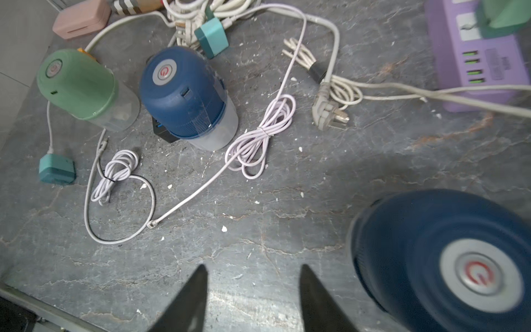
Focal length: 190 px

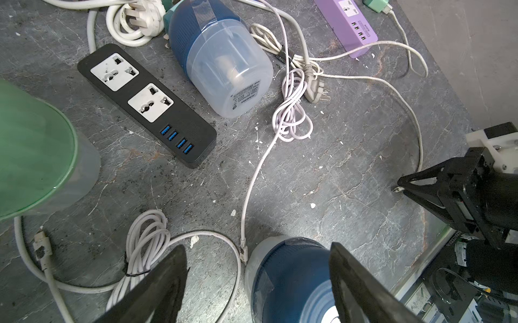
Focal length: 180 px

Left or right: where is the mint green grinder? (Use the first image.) Left
